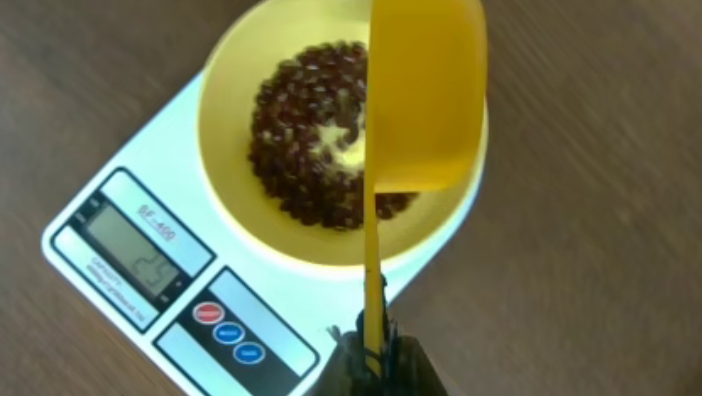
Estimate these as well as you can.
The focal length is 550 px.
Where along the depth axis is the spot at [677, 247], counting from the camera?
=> The spot at [677, 247] sits about 0.311 metres away.
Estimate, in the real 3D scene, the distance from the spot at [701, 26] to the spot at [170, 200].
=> The distance is about 0.326 metres.
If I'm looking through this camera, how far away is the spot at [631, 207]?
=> Depth: 0.311 metres.
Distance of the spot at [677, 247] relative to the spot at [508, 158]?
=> Approximately 0.114 metres.
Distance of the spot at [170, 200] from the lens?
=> The spot at [170, 200] sits about 0.286 metres away.
